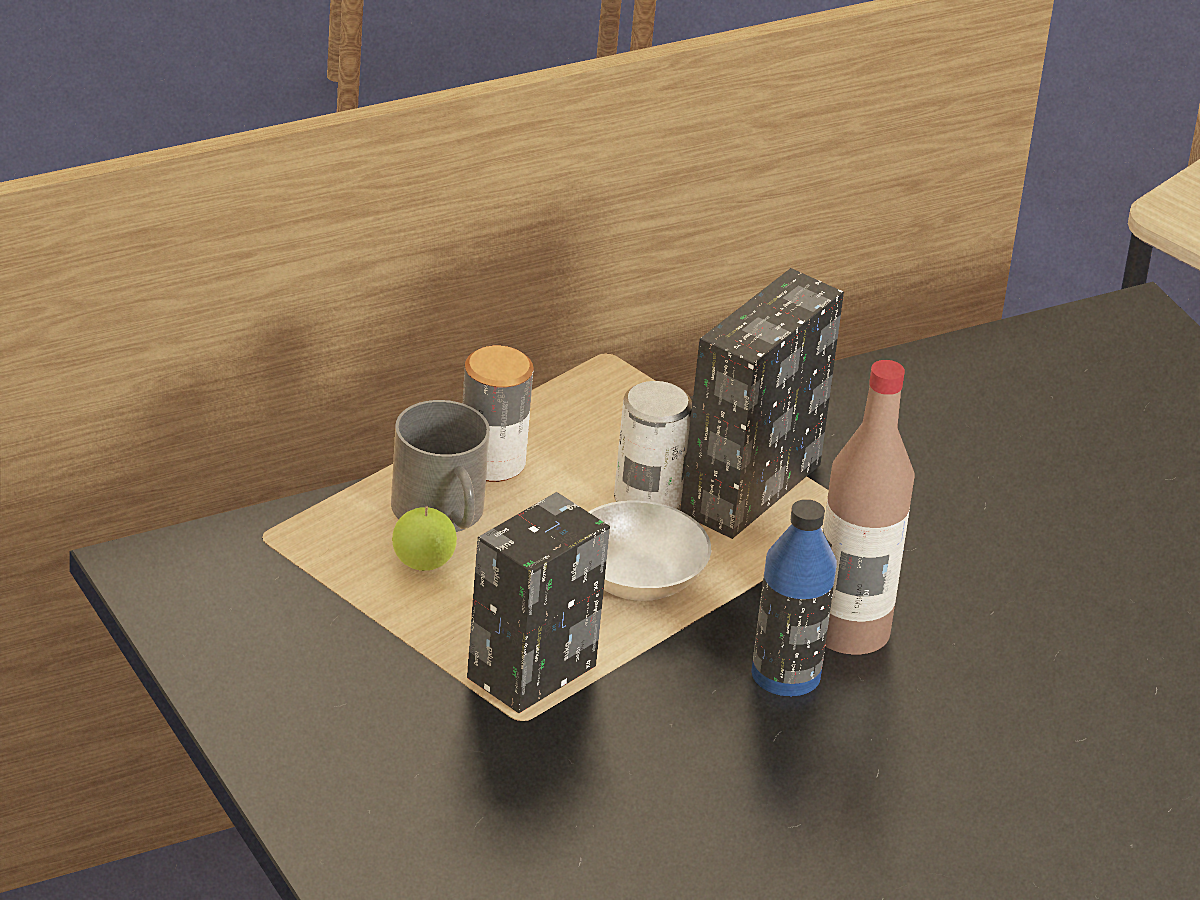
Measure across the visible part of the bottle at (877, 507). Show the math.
Physical size ≈ 7.4 cm
Endpoints: (827, 501), (908, 512)
Size in pixels = sqrt((908 - 827)^2 + (512 - 501)^2) = 82 px
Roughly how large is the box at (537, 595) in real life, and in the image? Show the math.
Physical size ≈ 19.4 cm
Endpoints: (526, 708), (547, 497)
Size in pixels = sqrt((547 - 526)^2 + (708 - 497)^2) = 212 px
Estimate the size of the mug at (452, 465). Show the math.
Physical size ≈ 8.8 cm
Endpoints: (393, 461), (486, 468)
Size in pixels = sqrt((486 - 393)^2 + (468 - 461)^2) = 93 px
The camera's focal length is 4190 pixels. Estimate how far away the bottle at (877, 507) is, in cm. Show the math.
Depth = focal length * physical size / size in pixels = 4190 * 7.4 / 82 = 378.1 cm
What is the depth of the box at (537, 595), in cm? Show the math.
Depth = focal length * physical size / size in pixels = 4190 * 19.4 / 212 = 383.4 cm
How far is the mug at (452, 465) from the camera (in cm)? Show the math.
Depth = focal length * physical size / size in pixels = 4190 * 8.8 / 93 = 396.5 cm
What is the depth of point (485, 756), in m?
3.760
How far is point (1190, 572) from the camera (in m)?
4.057
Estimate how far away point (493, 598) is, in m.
3.765
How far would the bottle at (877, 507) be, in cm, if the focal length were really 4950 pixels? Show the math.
Depth = focal length * physical size / size in pixels = 4950 * 7.4 / 82 = 446.7 cm
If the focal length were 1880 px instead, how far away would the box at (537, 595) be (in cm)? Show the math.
Depth = focal length * physical size / size in pixels = 1880 * 19.4 / 212 = 172.0 cm
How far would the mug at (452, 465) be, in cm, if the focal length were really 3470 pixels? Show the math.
Depth = focal length * physical size / size in pixels = 3470 * 8.8 / 93 = 328.3 cm
